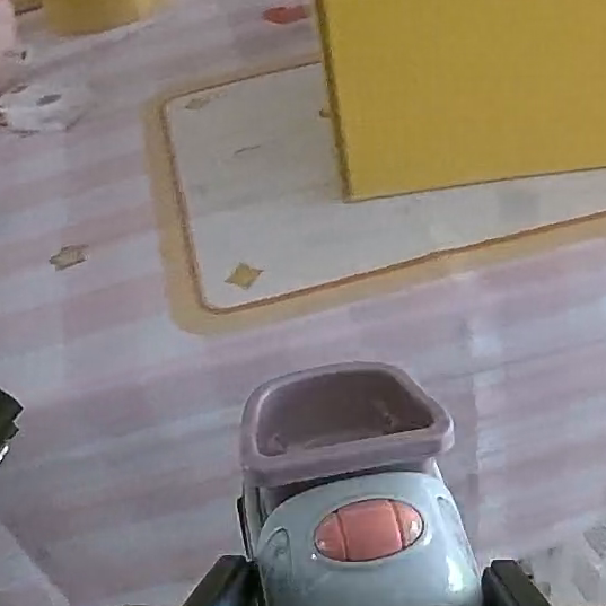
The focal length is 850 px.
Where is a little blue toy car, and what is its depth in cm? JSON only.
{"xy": [365, 587], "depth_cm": 11.6}
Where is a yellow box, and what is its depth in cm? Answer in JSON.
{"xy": [581, 79], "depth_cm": 31.2}
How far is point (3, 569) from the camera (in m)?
0.341
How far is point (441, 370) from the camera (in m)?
0.312
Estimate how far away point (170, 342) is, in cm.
29.9
